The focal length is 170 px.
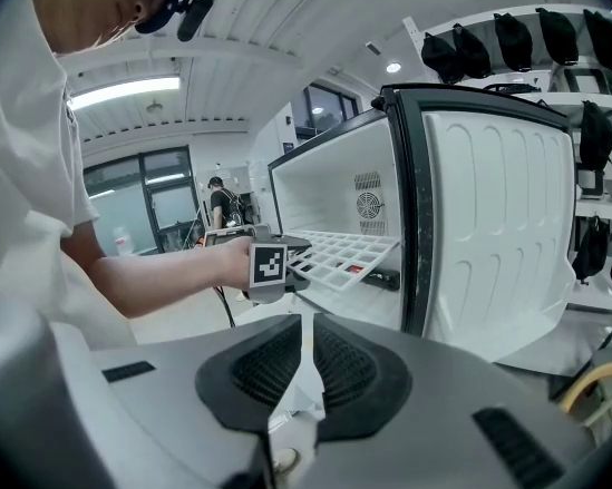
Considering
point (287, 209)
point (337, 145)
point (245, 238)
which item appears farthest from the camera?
point (287, 209)

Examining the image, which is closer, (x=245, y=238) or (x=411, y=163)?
(x=411, y=163)

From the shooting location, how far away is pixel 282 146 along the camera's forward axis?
11.741 ft

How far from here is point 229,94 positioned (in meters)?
1.873

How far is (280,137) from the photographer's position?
11.505 ft

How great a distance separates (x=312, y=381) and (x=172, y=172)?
3816 millimetres

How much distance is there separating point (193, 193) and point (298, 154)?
11.299 ft

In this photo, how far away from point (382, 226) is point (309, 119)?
4907mm

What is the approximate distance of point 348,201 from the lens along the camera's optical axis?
0.540m

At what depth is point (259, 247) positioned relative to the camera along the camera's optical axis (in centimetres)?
18.7

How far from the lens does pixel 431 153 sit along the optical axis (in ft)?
0.466

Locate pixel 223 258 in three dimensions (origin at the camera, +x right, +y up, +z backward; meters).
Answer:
(-0.102, -0.019, -0.196)

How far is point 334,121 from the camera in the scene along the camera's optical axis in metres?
4.438

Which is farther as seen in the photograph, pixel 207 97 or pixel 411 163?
pixel 207 97

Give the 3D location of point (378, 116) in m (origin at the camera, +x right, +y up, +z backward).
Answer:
(0.104, 0.182, -0.191)

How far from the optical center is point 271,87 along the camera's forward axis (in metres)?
1.875

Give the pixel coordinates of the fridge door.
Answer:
(493, 240)

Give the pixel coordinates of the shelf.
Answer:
(345, 256)

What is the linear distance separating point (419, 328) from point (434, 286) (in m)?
0.074
